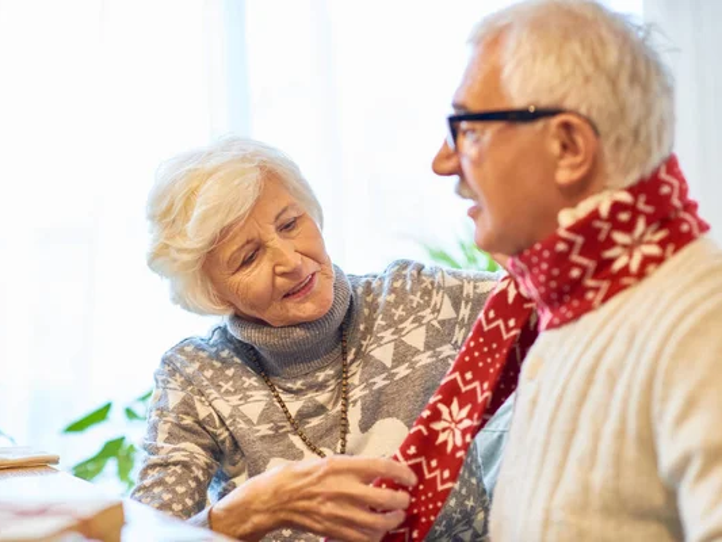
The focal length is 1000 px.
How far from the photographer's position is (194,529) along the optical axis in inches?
43.6

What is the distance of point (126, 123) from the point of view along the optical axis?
3.10 m

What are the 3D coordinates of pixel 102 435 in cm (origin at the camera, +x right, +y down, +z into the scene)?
(-82, 52, 315)

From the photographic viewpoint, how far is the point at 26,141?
9.72 ft

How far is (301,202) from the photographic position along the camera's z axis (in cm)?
196

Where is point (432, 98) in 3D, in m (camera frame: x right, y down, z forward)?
(0.26, -0.63, 3.63)

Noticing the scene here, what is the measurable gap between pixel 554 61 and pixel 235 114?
2.35 m

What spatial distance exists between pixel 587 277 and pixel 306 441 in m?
0.96

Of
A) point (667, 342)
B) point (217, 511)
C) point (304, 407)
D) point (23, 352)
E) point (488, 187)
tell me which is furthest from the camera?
point (23, 352)

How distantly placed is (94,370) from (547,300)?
228 centimetres

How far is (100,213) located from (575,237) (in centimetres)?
230

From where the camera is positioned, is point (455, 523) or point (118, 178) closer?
point (455, 523)

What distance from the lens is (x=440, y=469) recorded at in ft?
4.39

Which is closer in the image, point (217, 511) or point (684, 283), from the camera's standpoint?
point (684, 283)

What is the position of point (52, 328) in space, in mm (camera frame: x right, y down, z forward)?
(-940, 175, 3017)

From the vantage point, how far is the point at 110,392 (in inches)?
123

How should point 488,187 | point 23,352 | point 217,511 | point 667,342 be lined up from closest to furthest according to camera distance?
point 667,342 → point 488,187 → point 217,511 → point 23,352

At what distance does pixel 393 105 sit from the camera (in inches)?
142

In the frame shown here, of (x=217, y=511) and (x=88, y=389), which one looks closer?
(x=217, y=511)

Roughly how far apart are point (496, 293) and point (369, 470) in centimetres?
29

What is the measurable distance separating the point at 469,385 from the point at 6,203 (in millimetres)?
2035

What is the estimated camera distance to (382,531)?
4.26ft

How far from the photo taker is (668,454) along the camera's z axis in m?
0.89
